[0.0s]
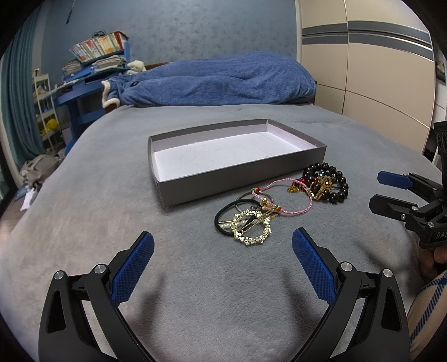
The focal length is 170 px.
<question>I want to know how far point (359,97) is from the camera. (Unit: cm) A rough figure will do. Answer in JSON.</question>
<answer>{"value_cm": 99}</answer>
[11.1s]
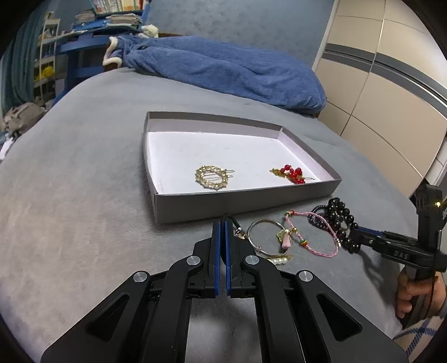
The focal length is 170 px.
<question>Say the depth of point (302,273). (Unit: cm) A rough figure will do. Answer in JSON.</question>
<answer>{"value_cm": 6}</answer>
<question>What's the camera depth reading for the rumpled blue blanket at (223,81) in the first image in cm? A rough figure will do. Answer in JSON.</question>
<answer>{"value_cm": 91}</answer>
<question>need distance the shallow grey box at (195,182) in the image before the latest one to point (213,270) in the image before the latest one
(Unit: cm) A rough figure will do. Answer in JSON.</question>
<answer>{"value_cm": 10}</answer>
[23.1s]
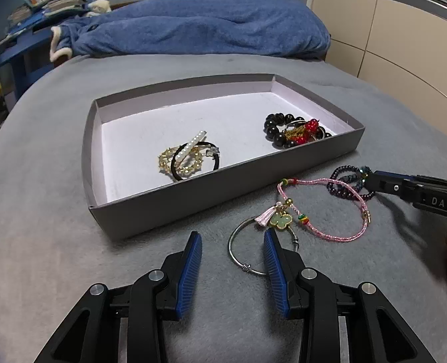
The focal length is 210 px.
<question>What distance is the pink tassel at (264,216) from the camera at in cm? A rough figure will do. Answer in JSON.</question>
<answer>{"value_cm": 14}</answer>
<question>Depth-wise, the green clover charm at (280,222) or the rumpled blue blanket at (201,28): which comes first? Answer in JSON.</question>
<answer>{"value": "green clover charm"}</answer>
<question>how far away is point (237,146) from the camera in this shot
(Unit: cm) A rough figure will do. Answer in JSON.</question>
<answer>{"value_cm": 20}</answer>
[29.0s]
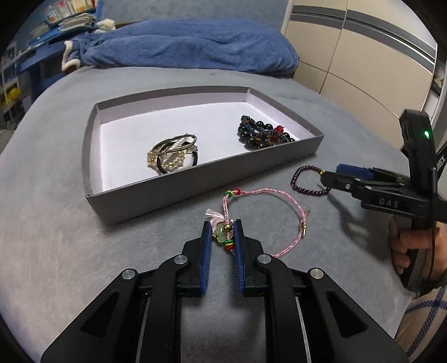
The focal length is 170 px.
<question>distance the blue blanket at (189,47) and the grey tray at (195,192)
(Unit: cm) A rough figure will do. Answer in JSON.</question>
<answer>{"value_cm": 90}</answer>
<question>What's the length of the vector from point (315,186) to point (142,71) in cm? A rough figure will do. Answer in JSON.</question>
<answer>{"value_cm": 69}</answer>
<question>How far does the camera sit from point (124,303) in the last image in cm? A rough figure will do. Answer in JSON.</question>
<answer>{"value_cm": 5}</answer>
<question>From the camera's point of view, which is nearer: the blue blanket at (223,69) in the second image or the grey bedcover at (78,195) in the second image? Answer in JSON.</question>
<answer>{"value": "grey bedcover"}</answer>
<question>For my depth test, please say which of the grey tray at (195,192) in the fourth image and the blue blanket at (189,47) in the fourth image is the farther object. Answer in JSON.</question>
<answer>{"value": "blue blanket"}</answer>
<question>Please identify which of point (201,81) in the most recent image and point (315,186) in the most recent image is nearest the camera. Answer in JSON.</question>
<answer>{"value": "point (315,186) in the most recent image"}</answer>
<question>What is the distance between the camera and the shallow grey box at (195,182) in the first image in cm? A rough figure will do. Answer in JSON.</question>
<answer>{"value_cm": 19}</answer>
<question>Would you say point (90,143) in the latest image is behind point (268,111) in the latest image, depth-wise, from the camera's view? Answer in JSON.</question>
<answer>{"value": false}</answer>
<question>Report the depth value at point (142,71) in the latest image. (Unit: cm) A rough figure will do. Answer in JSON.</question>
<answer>{"value_cm": 51}</answer>
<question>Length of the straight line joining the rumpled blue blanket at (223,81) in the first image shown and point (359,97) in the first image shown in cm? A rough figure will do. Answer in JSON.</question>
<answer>{"value_cm": 116}</answer>
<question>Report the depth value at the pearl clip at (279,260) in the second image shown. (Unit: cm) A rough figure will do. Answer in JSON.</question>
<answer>{"value_cm": 14}</answer>
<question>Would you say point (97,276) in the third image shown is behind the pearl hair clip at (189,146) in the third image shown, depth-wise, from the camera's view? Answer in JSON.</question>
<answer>{"value": false}</answer>
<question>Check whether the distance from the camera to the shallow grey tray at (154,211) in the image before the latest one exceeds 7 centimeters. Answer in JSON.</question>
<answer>{"value": true}</answer>
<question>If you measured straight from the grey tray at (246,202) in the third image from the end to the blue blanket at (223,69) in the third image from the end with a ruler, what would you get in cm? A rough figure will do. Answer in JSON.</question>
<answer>{"value_cm": 90}</answer>
